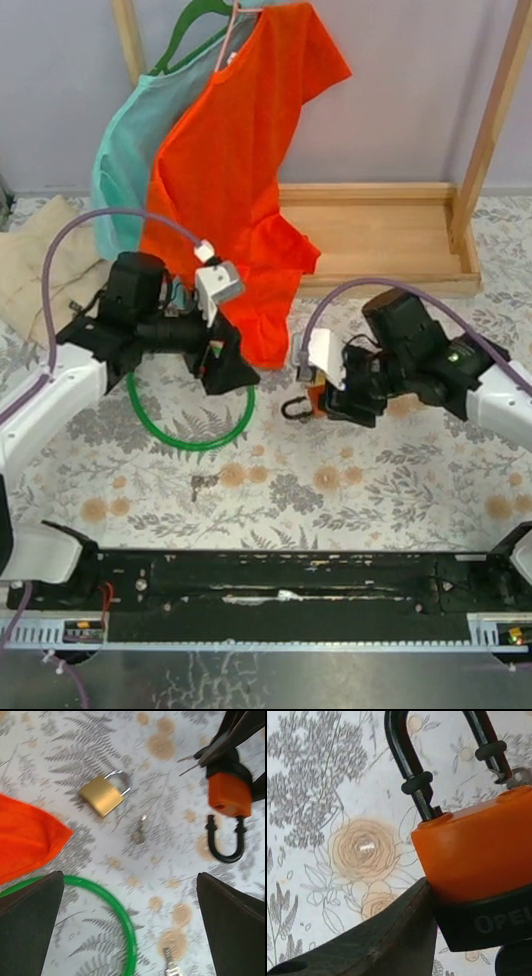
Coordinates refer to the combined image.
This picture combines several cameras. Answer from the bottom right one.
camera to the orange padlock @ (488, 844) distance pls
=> 4.8 inches.
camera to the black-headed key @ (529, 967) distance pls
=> 5.3 inches.
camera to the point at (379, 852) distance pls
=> 11.2 inches.
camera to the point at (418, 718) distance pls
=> 10.7 inches.
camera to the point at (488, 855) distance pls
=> 4.9 inches.
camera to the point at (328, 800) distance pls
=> 11.1 inches.
